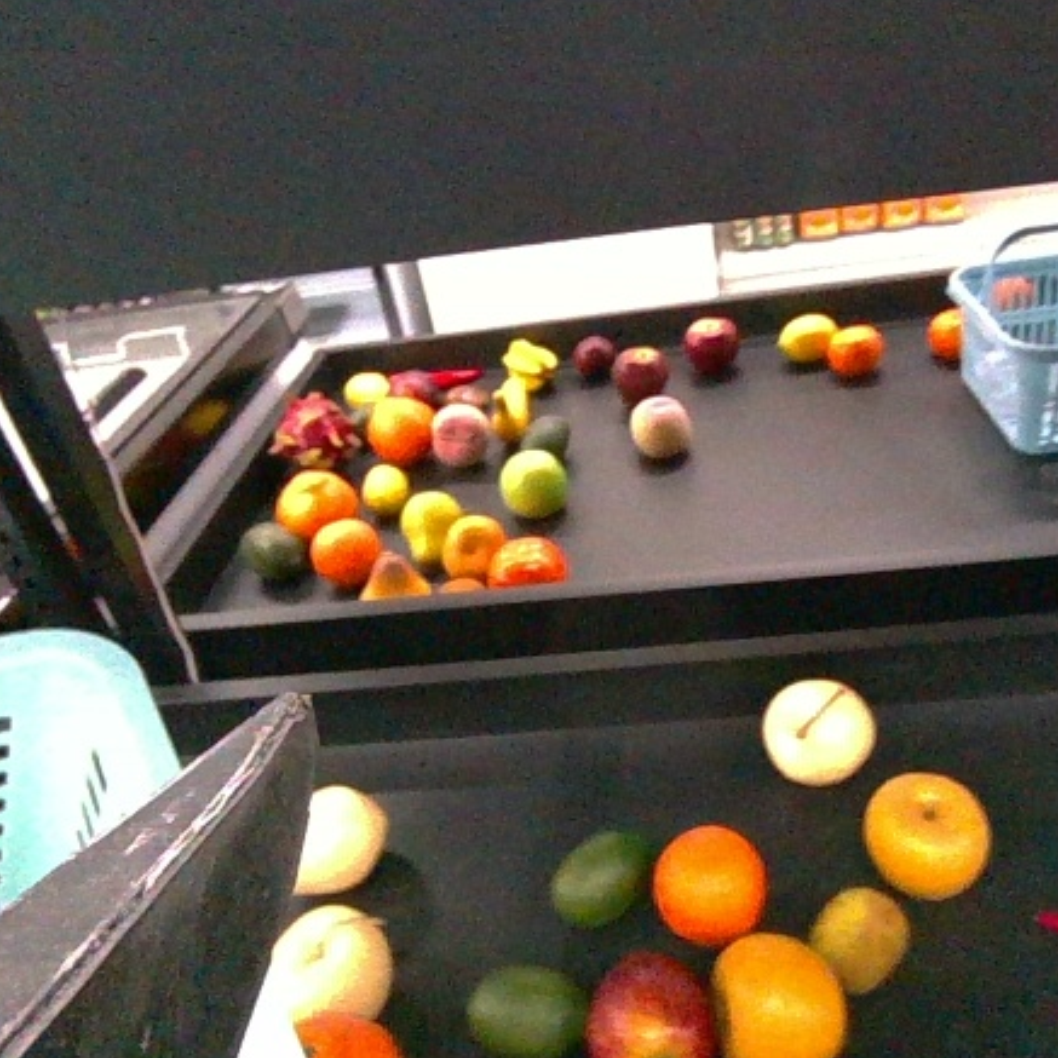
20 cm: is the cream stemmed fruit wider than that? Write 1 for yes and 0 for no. 0
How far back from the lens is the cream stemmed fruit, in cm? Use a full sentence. The image puts the cream stemmed fruit at a depth of 81.2 cm.
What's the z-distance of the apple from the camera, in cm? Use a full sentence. Relative to the camera, the apple sits at a depth of 60.3 cm.
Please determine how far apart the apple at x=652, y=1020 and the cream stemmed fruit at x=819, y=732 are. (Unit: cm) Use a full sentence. The cream stemmed fruit lies at a distance from the apple of about 28.9 cm.
